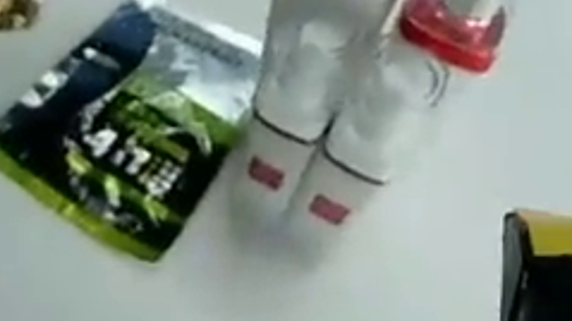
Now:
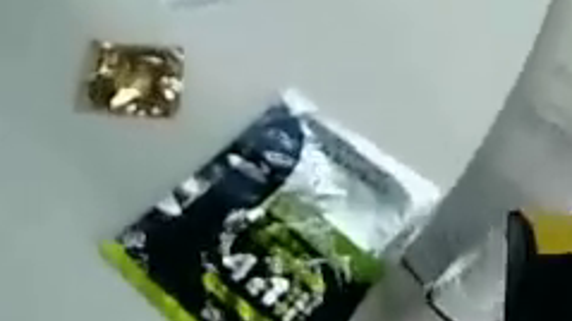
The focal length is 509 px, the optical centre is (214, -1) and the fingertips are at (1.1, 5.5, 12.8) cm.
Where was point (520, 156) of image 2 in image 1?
out of view
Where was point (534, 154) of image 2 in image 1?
out of view
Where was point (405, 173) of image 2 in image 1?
[255, 45]
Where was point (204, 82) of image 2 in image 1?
out of view
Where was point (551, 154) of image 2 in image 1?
out of view
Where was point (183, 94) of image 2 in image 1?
[41, 7]
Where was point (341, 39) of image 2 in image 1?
out of view
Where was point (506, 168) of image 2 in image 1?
out of view
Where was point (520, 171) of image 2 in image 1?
out of view
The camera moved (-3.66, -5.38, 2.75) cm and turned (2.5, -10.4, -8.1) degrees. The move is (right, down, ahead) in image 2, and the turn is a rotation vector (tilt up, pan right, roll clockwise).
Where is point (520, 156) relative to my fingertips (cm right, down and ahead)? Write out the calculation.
In image 1: out of view, so can't triangulate
Depth by eye: about 14.4 cm
Right of the camera: about 10.4 cm
Down from the camera: about 5.3 cm
From the fingertips = (right, down, depth) - fingertips = (10.4, 5.3, 14.4) - (1.1, 5.5, 12.8) = (9.3, -0.2, 1.6) cm
Between the fingers? no
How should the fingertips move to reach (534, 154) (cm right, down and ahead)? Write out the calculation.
In image 1: out of view, so can't triangulate
Depth by eye: about 13.9 cm
Right of the camera: about 10.7 cm
Down from the camera: about 5.2 cm
From the fingertips = (right, down, depth) - fingertips = (10.7, 5.2, 13.9) - (1.1, 5.5, 12.8) = (9.6, -0.3, 1.1) cm
Between the fingers? no
